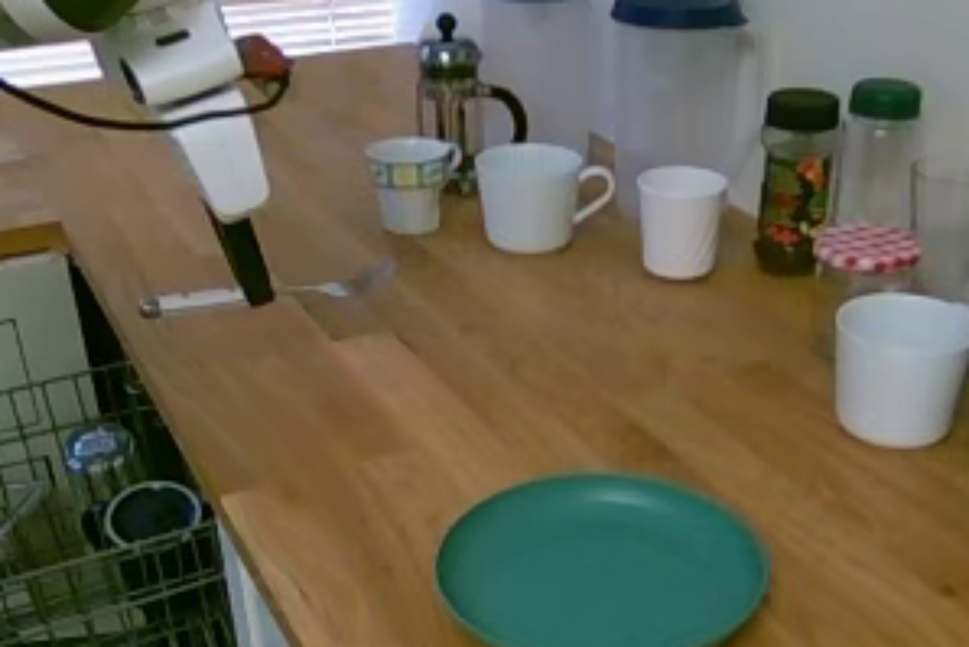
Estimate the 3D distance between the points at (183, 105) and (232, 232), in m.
0.128
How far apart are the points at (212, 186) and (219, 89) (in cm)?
5.9
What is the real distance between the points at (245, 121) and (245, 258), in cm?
14.3
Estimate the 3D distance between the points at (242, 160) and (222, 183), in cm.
1.9
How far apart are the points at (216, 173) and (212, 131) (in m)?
0.025
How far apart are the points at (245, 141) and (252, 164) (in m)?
0.014
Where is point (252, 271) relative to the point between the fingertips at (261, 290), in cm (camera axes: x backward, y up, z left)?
2.5, 1.0, 0.1
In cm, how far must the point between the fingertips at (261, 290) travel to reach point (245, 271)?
2.9
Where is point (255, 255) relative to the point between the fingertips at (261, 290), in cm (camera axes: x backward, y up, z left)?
3.2, 2.0, -0.3
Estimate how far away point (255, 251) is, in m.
0.906
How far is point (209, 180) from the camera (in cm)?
78.4
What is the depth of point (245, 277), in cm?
91.6
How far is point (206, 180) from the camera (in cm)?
78.3
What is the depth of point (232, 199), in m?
0.794
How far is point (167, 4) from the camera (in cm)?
77.4
